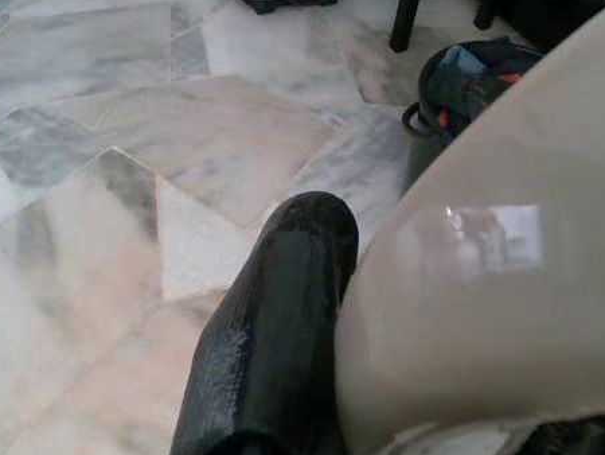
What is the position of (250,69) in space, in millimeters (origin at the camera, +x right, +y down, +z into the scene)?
(-111, -342, 1169)

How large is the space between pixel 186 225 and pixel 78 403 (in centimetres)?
31.5

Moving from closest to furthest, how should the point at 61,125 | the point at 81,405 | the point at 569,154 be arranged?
the point at 569,154 < the point at 81,405 < the point at 61,125

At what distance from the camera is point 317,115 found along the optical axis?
3.602 ft

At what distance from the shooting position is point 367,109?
1117mm

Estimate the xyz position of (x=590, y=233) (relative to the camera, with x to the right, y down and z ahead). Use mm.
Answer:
(33, 1, 62)

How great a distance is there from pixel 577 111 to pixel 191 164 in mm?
974

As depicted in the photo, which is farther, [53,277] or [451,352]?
[53,277]

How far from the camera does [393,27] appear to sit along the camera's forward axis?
1.21 m

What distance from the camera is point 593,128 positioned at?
0.199ft

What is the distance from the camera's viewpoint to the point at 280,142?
1049 millimetres

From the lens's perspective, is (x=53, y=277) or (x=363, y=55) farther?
(x=363, y=55)

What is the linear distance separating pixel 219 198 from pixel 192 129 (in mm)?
178

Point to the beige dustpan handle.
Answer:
[554, 225]

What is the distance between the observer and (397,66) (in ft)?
3.95

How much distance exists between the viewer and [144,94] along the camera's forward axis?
110.4 centimetres

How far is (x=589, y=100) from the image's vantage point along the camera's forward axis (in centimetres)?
6.2
